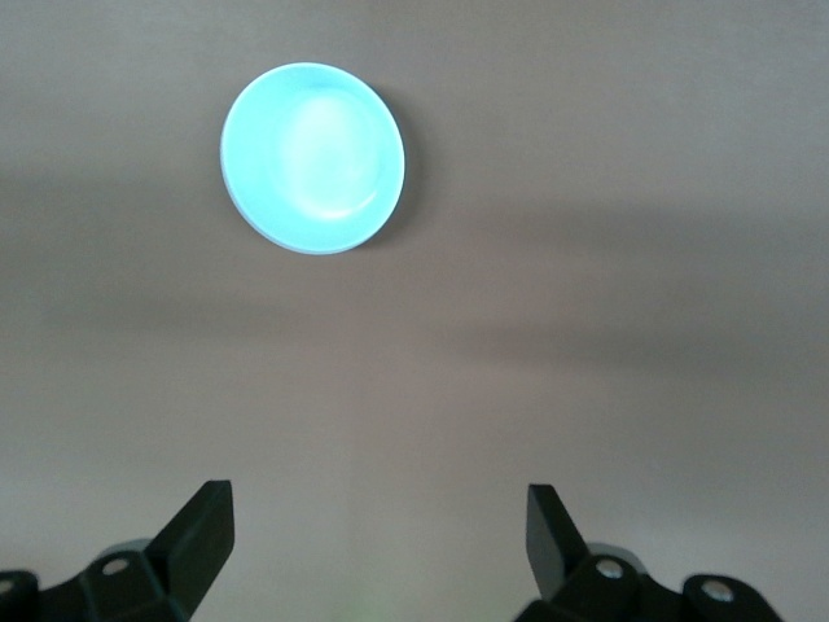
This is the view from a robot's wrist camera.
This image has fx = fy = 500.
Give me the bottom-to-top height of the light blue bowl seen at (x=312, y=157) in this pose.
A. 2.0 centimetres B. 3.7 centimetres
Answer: B
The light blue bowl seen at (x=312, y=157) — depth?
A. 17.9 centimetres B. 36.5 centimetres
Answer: B
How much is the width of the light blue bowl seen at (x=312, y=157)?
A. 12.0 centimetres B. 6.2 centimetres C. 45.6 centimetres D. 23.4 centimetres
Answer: A
